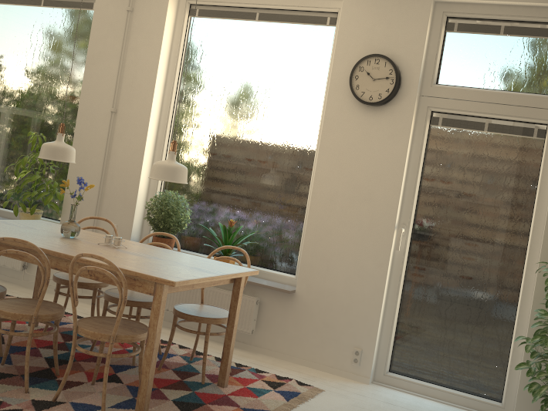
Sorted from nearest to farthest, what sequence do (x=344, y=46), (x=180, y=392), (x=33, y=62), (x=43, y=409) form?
(x=43, y=409) < (x=180, y=392) < (x=344, y=46) < (x=33, y=62)

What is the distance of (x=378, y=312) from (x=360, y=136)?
1.26m

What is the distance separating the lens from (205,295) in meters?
5.33

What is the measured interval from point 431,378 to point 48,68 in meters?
4.40

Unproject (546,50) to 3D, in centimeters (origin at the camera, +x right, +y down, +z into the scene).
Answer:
(182, -104, 445)

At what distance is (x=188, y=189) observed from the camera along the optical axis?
5752mm

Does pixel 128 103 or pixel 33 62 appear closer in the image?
pixel 128 103

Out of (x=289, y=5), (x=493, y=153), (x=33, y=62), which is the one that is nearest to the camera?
(x=493, y=153)

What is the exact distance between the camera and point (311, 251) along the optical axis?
16.6 feet

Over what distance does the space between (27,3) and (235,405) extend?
457 cm

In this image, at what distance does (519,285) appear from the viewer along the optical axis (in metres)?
4.50

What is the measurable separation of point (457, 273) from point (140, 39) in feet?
10.6

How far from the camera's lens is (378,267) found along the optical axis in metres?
4.82

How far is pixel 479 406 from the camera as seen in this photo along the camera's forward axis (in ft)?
15.0

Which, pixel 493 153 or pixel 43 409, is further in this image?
pixel 493 153

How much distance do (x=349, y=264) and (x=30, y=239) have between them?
214cm

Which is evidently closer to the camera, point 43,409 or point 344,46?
point 43,409

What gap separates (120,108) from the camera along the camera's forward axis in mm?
5870

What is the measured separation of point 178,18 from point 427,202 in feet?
8.72

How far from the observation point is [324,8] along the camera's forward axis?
17.1ft

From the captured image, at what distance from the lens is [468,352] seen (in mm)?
4641

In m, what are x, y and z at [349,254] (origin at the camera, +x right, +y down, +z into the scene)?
(0.54, 0.35, 4.92)

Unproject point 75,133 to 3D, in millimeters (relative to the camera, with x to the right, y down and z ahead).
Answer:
(-1734, -637, 6080)
